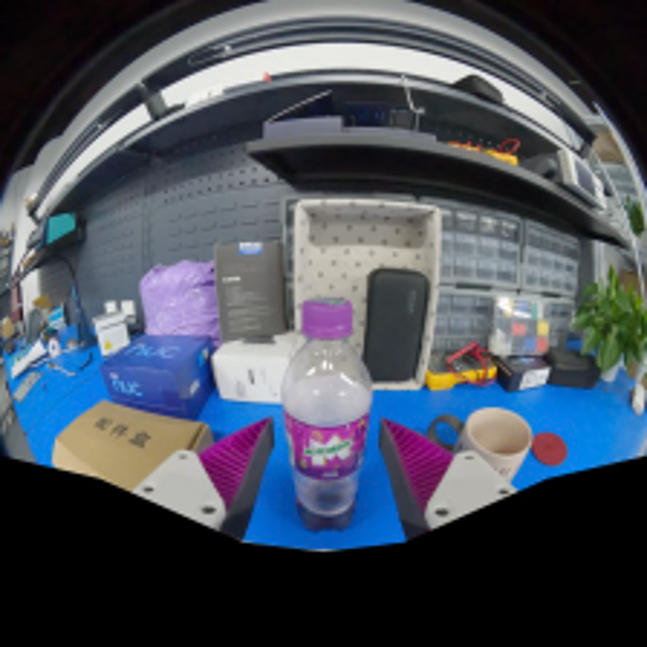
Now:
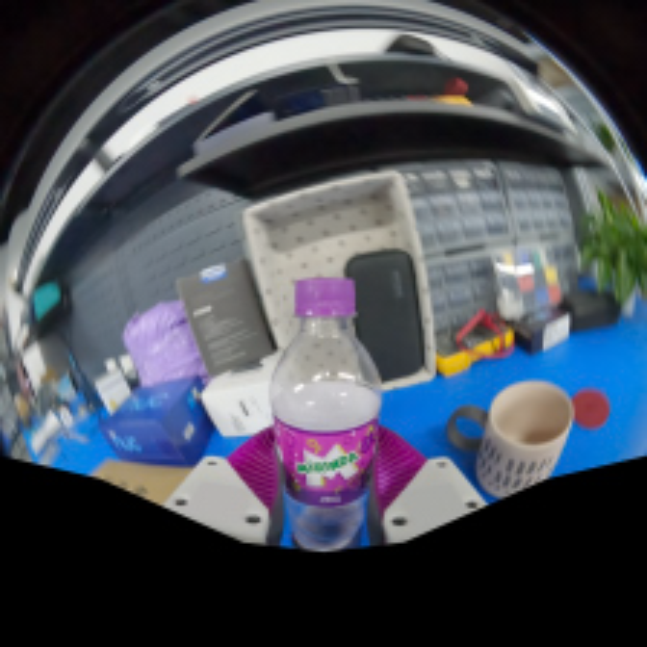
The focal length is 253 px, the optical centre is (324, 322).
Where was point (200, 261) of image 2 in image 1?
[231, 230]
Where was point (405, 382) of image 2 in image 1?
[396, 386]
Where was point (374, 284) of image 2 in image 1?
[392, 297]
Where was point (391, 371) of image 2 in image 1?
[386, 374]
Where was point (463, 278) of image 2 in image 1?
[466, 311]
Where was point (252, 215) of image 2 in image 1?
[303, 207]
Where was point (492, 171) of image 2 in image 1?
[517, 225]
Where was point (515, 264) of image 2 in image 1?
[514, 310]
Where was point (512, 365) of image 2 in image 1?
[489, 394]
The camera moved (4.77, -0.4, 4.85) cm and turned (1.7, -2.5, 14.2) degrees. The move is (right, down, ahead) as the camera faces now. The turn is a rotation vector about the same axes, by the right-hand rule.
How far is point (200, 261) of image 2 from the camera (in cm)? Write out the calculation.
Same point in image 1: (231, 230)
Lens distortion: too large to triangulate
Depth ≈ 63.2 cm
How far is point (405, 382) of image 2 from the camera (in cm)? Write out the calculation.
Same point in image 1: (396, 386)
Lens distortion: small
Corrected for the turn = (396, 386) rotated by (-1.7, 2.5, -14.2) degrees = (423, 373)
Shift in x = 423 - 405 = 18 px
Pixels from centre = 423 - 324 = 99 px
Depth = (focal length × move right - pixels from centre × move ahead) / shift = (253 × 4.77 - 99 × 4.85) / 18 = (1206.81 - 480.15) / 18 = 726.66 / 18 = 40.4 cm
